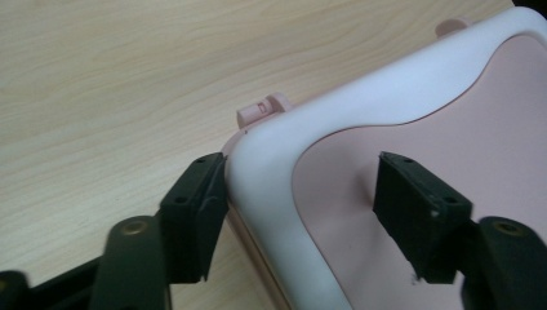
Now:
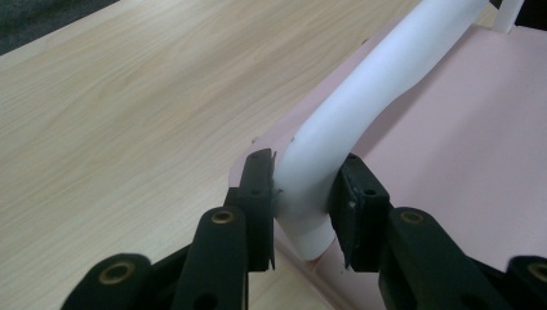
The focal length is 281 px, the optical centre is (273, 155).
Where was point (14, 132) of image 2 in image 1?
out of view
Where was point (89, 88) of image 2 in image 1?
out of view
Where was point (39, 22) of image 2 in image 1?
out of view
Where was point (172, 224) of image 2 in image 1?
[106, 200]
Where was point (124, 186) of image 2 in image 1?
[47, 135]
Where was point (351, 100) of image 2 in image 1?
moved
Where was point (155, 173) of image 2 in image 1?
[97, 127]
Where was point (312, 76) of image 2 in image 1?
[327, 54]
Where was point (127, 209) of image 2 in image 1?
[44, 168]
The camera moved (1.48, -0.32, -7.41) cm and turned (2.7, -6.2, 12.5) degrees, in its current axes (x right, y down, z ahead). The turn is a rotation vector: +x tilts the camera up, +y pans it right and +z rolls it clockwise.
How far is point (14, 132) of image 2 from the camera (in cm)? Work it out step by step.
Match in image 1: out of view, so can't triangulate
Depth ≈ 30.9 cm
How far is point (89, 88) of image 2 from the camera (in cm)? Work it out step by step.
Match in image 1: out of view, so can't triangulate
Depth ≈ 33.4 cm
